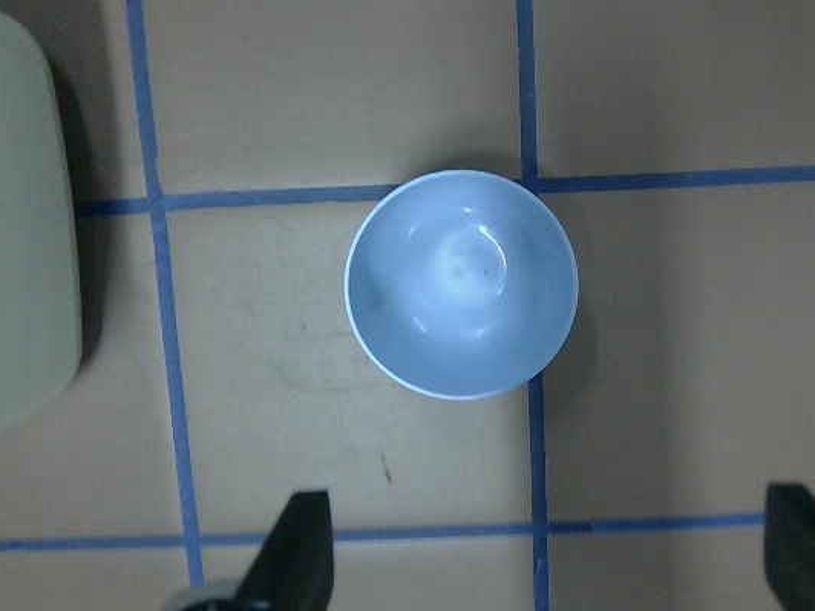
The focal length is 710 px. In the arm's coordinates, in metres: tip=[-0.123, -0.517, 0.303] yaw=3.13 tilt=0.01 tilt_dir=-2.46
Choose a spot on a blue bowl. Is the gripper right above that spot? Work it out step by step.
Blue bowl: pixel (461, 280)
Spot straight below the gripper: (507, 285)
Gap right in the picture: about -0.030 m
Gap up in the picture: about 0.002 m
Picture right, in the arm's axes = (cos(yaw), sin(yaw)) = (cos(3.13), sin(3.13)) = (-1.000, 0.012)
Picture up, in the arm's axes = (-sin(yaw), cos(yaw)) = (-0.012, -1.000)
Move = gap right * picture right + gap up * picture up = -0.030 * (-1.000, 0.012) + 0.002 * (-0.012, -1.000) = (0.030, -0.002) m
New position = tip + move = (-0.123, -0.517) + (0.030, -0.002) = (-0.093, -0.519) m
Distance to move = sqrt(0.030^2 + (-0.002)^2) = 0.030 m
Lined up (within 0.02 m)? 0.030 >= 0.02, so no
